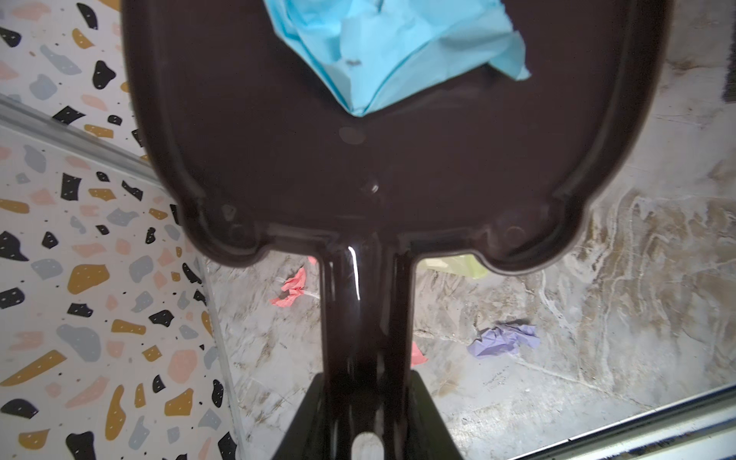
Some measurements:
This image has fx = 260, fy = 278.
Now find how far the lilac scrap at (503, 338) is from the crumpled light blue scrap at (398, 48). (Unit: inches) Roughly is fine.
about 15 inches
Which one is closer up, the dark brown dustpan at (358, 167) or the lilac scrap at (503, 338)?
the dark brown dustpan
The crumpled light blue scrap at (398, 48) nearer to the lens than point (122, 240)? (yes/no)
yes
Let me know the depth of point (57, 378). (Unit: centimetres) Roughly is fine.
about 35 centimetres
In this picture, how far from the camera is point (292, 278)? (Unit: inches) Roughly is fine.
about 19 inches
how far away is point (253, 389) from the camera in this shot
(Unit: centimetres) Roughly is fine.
about 47 centimetres
